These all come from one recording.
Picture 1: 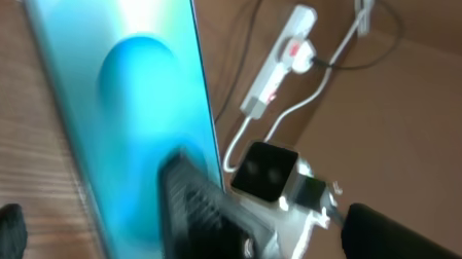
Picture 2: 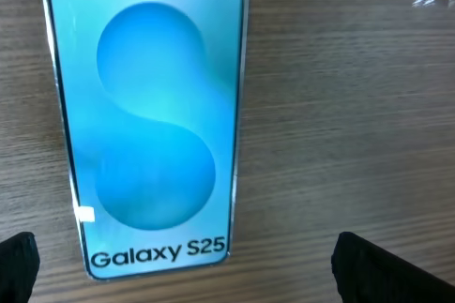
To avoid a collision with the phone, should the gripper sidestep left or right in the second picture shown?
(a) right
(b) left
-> a
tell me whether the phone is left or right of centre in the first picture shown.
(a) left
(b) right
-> a
